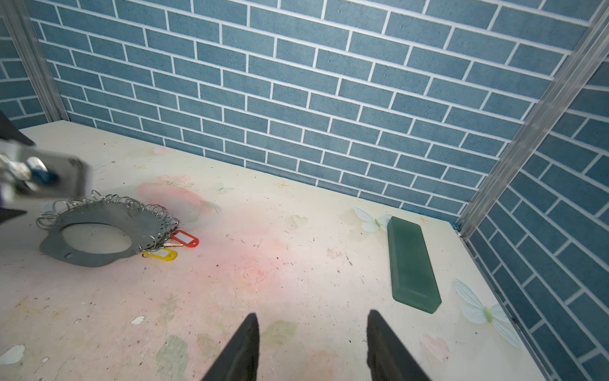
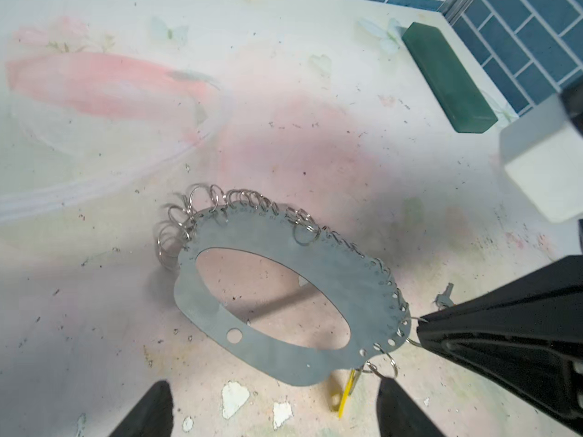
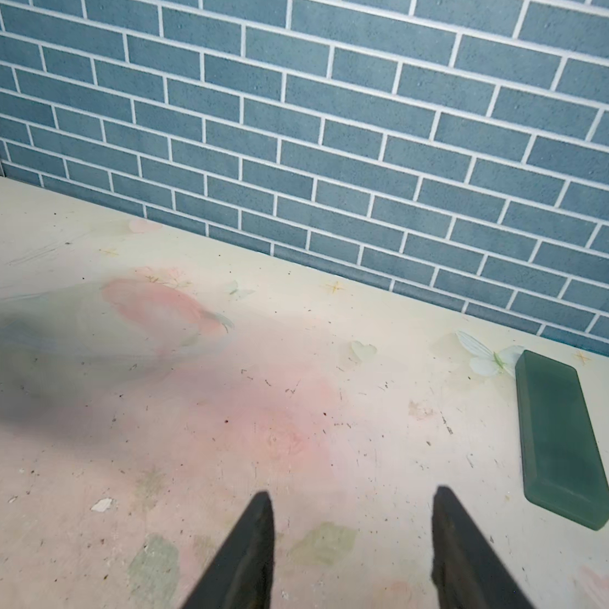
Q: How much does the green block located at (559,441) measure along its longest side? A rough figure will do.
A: about 8 in
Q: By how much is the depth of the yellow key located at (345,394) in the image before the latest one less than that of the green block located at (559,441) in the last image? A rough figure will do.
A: 6 in
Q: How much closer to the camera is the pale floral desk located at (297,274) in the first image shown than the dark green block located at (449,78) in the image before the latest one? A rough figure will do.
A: 5 in
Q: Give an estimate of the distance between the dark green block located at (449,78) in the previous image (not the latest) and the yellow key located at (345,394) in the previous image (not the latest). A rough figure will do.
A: about 18 in
